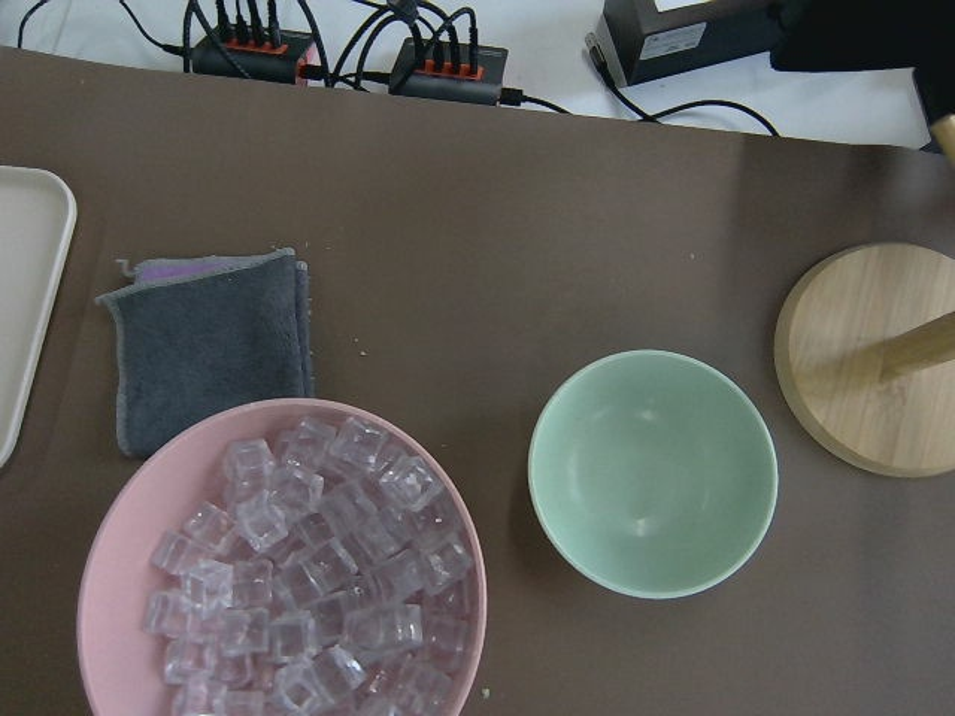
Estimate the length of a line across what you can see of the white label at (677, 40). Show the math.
Actual span ≈ 4.9 cm
Edge pixels: (644, 48), (704, 34)
Span in pixels = √((704 - 644)² + (48 - 34)²) = 62 px
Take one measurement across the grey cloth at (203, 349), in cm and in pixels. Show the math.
Actual span ≈ 12.5 cm
Edge pixels: (118, 362), (307, 335)
Span in pixels = √((307 - 118)² + (362 - 335)²) = 191 px
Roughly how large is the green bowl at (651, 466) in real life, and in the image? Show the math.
Actual span ≈ 13.4 cm
Edge pixels: (528, 474), (776, 474)
Span in pixels = 776 - 528 = 248 px
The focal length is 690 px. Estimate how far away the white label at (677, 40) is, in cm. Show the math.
Depth = focal length · actual span / span in pixels = 690 · 4.9 / 62 = 54.5 cm
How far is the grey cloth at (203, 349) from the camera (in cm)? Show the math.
Depth = focal length · actual span / span in pixels = 690 · 12.5 / 191 = 45.2 cm
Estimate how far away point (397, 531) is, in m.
0.365
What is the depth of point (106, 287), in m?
0.473
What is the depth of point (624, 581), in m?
0.372
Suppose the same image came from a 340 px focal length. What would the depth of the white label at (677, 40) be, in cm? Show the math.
Depth = focal length · actual span / span in pixels = 340 · 4.9 / 62 = 26.9 cm
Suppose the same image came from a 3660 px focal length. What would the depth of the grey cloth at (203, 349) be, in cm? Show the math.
Depth = focal length · actual span / span in pixels = 3660 · 12.5 / 191 = 239.5 cm
